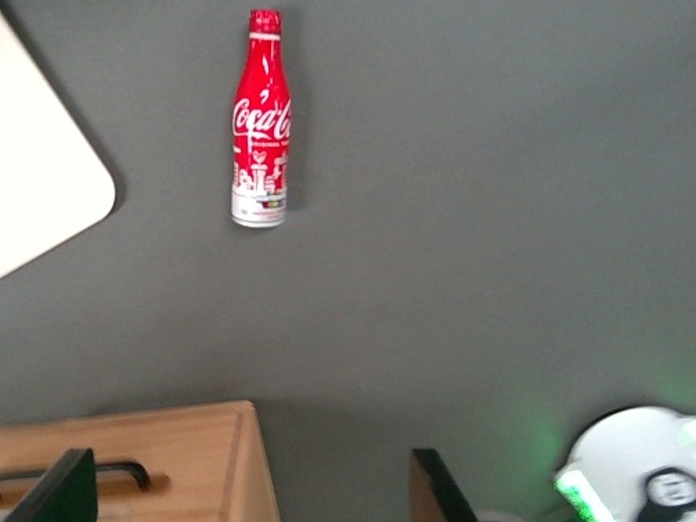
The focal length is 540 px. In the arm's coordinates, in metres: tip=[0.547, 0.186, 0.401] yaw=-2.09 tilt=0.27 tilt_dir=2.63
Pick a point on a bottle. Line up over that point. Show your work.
Bottle: pixel (263, 112)
Spot straight below the gripper: (269, 183)
Error right in the picture ≈ -0.003 m
Error up in the picture ≈ 0.063 m
Picture right, in the arm's axes = (cos(yaw), sin(yaw)) = (cos(-2.09), sin(-2.09)) = (-0.496, -0.868)
Picture up, in the arm's axes = (-sin(yaw), cos(yaw)) = (0.868, -0.496)
Move = error right × picture right + error up × picture up = -0.003 × (-0.496, -0.868) + 0.063 × (0.868, -0.496) = (0.056, -0.029) m
Target = tip + move = (0.547, 0.186) + (0.056, -0.029) = (0.603, 0.157) m
Distance to move = √(0.056² + (-0.029)²) = 0.063 m
Lined up before moving (within 0.02 m)? 0.063 ≥ 0.02, so no
